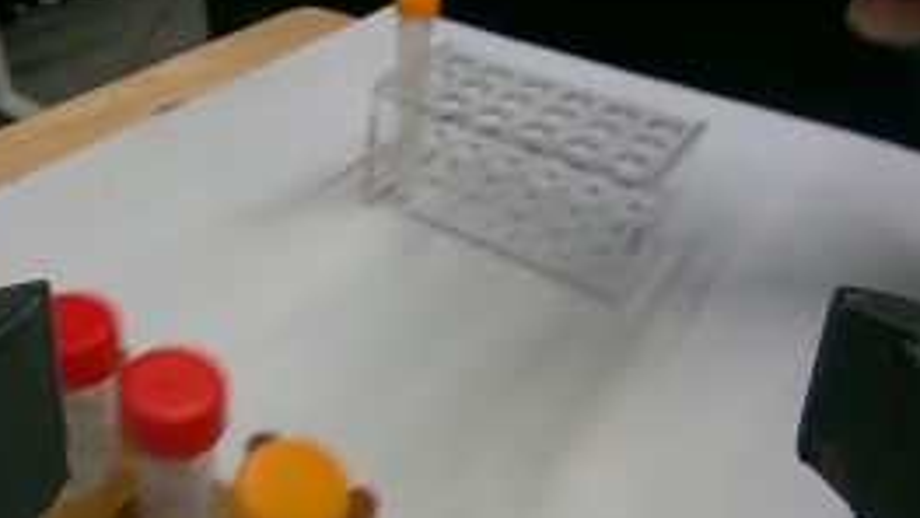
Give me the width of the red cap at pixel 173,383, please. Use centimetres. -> 1.9 cm
